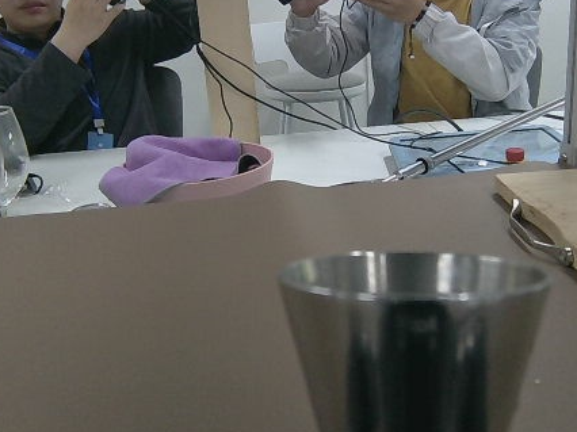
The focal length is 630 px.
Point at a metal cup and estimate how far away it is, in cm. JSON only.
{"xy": [413, 341], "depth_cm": 17.6}
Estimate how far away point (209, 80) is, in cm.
120.6
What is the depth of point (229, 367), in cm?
36.5
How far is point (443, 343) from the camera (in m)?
0.176
